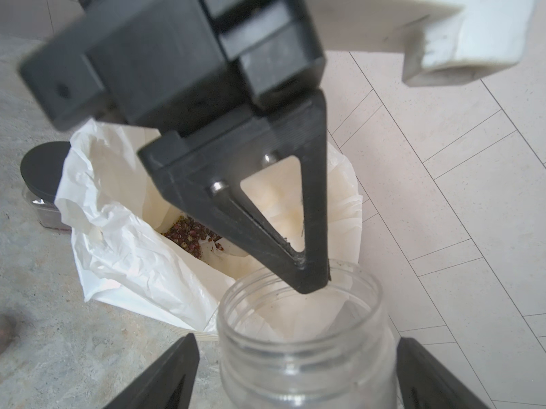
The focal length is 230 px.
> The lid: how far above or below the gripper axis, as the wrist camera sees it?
Go 1.3 cm up.
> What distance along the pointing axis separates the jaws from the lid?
23.0 cm from the fingertips.
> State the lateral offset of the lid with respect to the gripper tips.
For the lid: 33.0 cm left.
